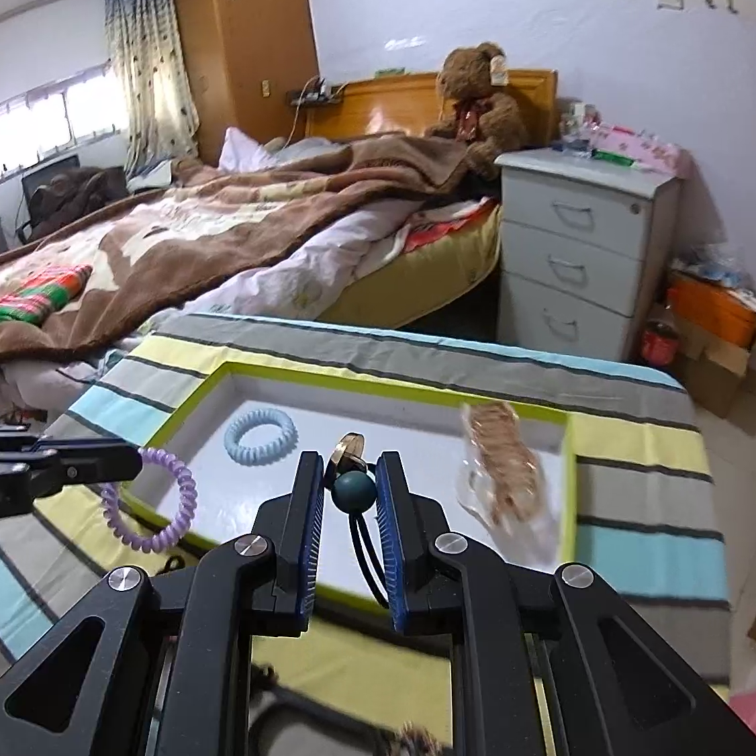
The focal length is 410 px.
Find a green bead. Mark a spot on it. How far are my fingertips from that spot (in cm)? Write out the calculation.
Where the fingertips would meet: at (348, 476), depth ≈ 12.9 cm
Green bead: at (354, 491), depth ≈ 11.5 cm
Forward = object depth − fingertip depth = 11.5 − 12.9 = -1.4 cm
Right of the fingertips ≈ 0.1 cm
Down from the fingertips ≈ 0.0 cm
Distance = √(forward² + right² + down²) = √((-1.4)² + 0.1² + 0.0²) = 1.4 cm
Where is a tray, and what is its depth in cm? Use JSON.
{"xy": [413, 421], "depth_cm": 29.8}
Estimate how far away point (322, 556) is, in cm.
22.2
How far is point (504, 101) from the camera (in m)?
0.932
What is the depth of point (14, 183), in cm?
179.2
